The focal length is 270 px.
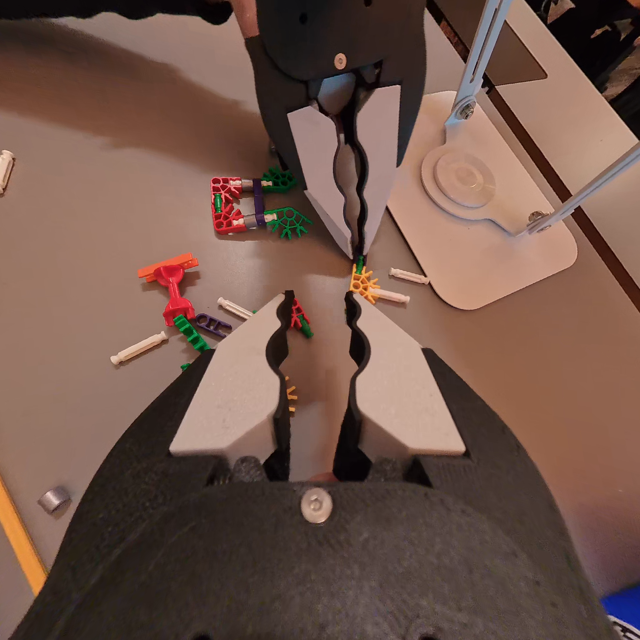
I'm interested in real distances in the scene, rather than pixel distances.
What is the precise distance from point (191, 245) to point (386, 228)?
160 millimetres

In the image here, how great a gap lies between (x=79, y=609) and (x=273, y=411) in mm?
43

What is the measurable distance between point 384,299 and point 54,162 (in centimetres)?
27.2

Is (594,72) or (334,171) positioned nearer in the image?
(334,171)

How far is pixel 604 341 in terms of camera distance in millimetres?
236

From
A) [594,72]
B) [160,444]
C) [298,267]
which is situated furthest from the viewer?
[594,72]

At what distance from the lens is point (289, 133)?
154mm

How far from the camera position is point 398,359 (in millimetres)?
89

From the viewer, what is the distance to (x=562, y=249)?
0.26 m

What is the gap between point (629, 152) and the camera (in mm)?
144

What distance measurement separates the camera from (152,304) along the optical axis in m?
0.18

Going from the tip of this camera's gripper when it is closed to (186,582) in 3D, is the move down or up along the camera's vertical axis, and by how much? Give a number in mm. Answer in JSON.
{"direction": "down", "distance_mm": 54}

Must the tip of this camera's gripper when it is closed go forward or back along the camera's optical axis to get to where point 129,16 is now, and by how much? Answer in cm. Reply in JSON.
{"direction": "forward", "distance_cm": 5.2}

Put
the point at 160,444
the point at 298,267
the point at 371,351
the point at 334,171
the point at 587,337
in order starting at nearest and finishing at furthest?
the point at 160,444 < the point at 371,351 < the point at 334,171 < the point at 298,267 < the point at 587,337

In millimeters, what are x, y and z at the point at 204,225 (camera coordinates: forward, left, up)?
(207, 89, 73)

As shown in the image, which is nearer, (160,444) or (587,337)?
(160,444)

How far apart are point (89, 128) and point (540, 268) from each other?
40.1 cm

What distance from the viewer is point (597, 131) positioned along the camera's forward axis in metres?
0.32

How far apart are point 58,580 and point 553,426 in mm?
276

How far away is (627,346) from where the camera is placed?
23.8 centimetres

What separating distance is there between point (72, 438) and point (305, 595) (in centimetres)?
18.5

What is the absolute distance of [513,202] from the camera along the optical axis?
26.0 centimetres

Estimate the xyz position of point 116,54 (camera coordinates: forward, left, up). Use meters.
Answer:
(0.241, 0.182, 0.238)

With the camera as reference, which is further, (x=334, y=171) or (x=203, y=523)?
(x=334, y=171)

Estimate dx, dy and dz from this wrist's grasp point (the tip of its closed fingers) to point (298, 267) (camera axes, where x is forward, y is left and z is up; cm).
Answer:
(5.8, 1.8, 2.7)

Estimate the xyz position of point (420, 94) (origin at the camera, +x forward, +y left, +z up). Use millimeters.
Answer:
(149, -56, 125)

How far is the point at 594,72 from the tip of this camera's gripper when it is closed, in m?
2.15
